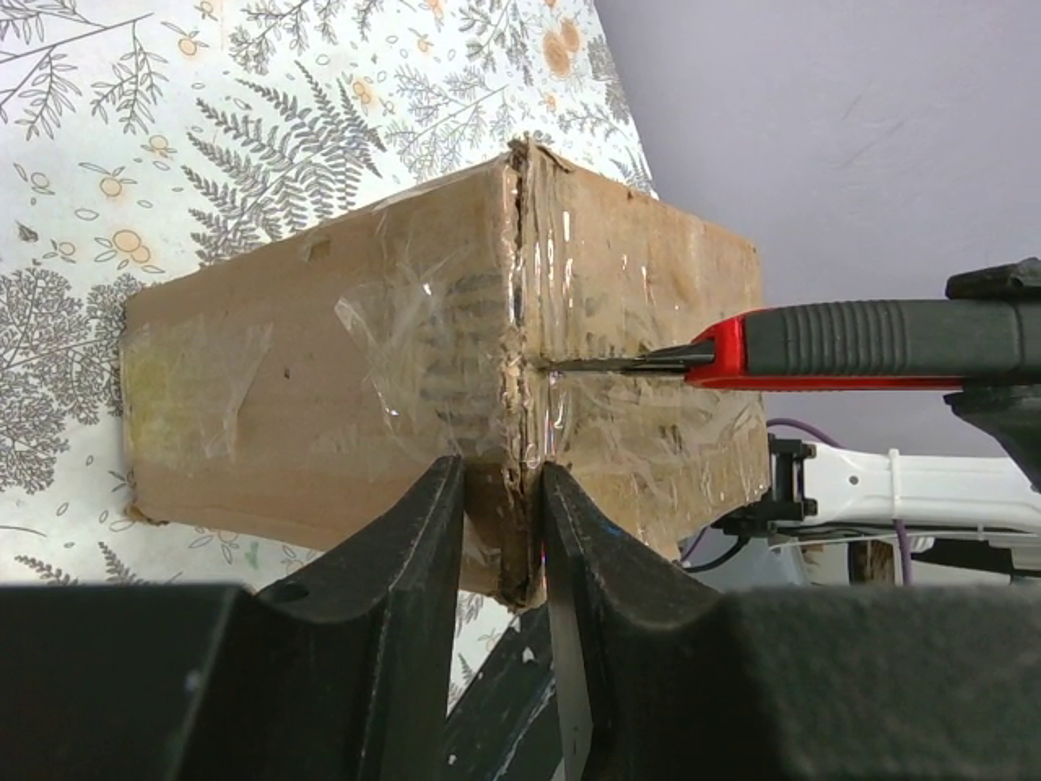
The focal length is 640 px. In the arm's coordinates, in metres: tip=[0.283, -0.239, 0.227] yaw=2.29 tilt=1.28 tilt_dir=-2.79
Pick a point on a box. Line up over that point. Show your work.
Box: pixel (301, 375)
Spot straight below the gripper: (220, 496)
Error right in the picture ≈ -0.014 m (measured in the arm's xy plane; from this camera angle, the point appears right of the landing spot)
Error up in the picture ≈ 0.031 m
Picture right, in the arm's axes = (cos(yaw), sin(yaw)) = (cos(2.29), sin(2.29)) = (-0.659, 0.752)
Picture up, in the arm's axes = (-sin(yaw), cos(yaw)) = (-0.752, -0.659)
Move = error right · picture right + error up · picture up = -0.014 · (-0.659, 0.752) + 0.031 · (-0.752, -0.659) = (-0.014, -0.031) m
New position = tip + move = (0.283, -0.239) + (-0.014, -0.031) = (0.269, -0.270) m
Distance to move = √((-0.014)² + (-0.031)²) = 0.034 m
Lined up already (within 0.02 m)? 0.034 ≥ 0.02, so no
